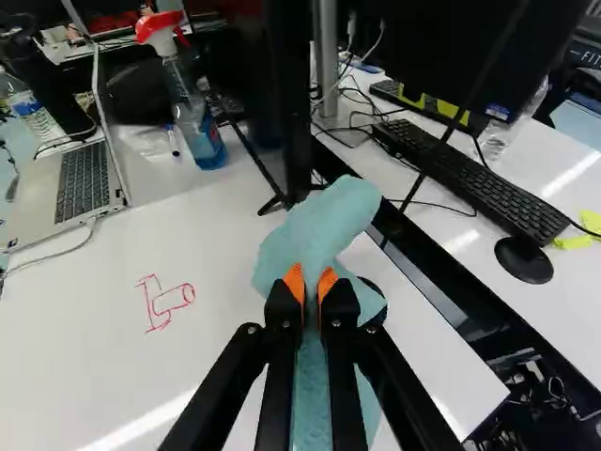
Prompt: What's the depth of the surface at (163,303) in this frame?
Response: 34cm.

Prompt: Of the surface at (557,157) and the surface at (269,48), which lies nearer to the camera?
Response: The surface at (269,48).

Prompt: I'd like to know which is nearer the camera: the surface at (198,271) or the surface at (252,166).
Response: The surface at (198,271).

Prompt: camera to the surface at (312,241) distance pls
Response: 16cm.

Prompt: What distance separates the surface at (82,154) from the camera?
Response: 55cm.

